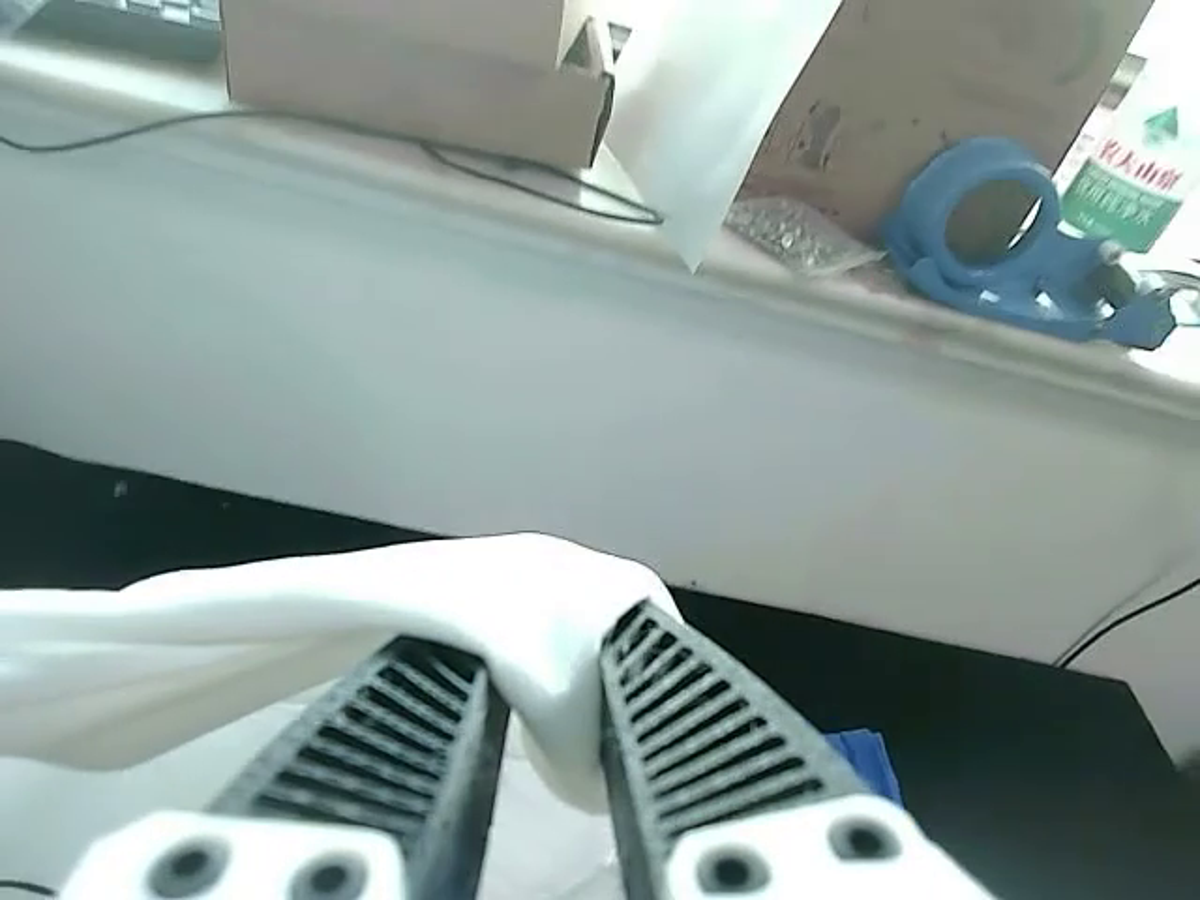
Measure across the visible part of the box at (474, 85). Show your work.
True span ≈ 19.3 cm
Endpoints: (227, 69), (612, 95)
Span in the image = √((612 − 227)² + (95 − 69)²) = 386 px
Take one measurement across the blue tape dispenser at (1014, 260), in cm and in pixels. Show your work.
True span ≈ 14.1 cm
Endpoints: (922, 170), (1093, 338)
Span in the image = √((1093 − 922)² + (338 − 170)²) = 240 px
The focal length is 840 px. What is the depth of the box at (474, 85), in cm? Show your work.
Depth = focal length × true span ÷ span in the image = 840 × 19.3 ÷ 386 = 42.0 cm
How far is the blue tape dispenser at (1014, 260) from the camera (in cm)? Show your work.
Depth = focal length × true span ÷ span in the image = 840 × 14.1 ÷ 240 = 49.4 cm
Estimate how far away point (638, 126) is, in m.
0.485
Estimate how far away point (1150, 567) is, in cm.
59.5
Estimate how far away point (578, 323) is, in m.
0.497
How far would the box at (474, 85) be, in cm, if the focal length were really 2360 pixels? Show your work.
Depth = focal length × true span ÷ span in the image = 2360 × 19.3 ÷ 386 = 118.0 cm
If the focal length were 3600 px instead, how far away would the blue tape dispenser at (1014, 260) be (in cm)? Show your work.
Depth = focal length × true span ÷ span in the image = 3600 × 14.1 ÷ 240 = 211.5 cm
